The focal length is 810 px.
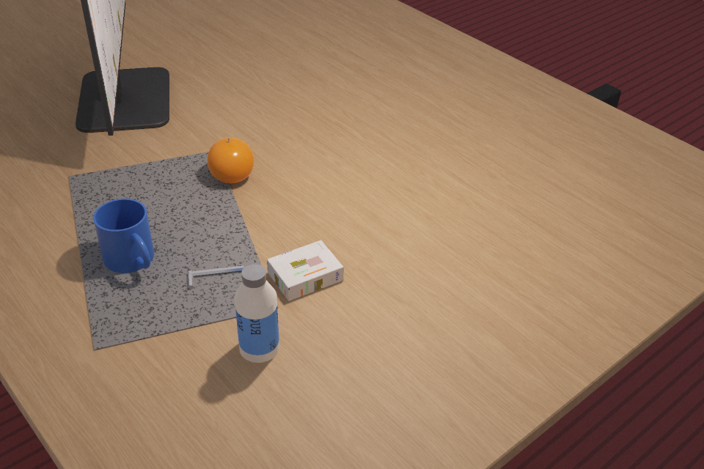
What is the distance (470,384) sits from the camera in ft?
3.448

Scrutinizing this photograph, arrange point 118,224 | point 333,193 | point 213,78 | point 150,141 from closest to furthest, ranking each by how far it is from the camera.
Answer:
point 118,224
point 333,193
point 150,141
point 213,78

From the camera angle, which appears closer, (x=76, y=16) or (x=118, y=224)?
(x=118, y=224)

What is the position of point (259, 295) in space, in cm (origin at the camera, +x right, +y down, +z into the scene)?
(-11.5, 7.6, 100.5)

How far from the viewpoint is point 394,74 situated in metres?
1.674

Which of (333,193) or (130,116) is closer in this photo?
(333,193)

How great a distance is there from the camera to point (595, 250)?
49.64 inches

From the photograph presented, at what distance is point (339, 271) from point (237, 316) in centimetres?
20.1

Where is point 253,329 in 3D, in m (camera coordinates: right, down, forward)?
(-0.126, 0.121, 1.029)

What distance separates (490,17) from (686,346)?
78.44 inches

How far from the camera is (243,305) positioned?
1.010 m

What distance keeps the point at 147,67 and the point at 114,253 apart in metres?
0.611

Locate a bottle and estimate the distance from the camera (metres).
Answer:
(257,316), 1.014 metres

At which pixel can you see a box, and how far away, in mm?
[305,270], 1170 mm

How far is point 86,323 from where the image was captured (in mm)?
1118

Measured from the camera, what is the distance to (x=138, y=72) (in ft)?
5.369

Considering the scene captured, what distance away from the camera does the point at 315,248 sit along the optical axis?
1.208m

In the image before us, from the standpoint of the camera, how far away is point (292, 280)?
1.153m

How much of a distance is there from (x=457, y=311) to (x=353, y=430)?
25.5cm
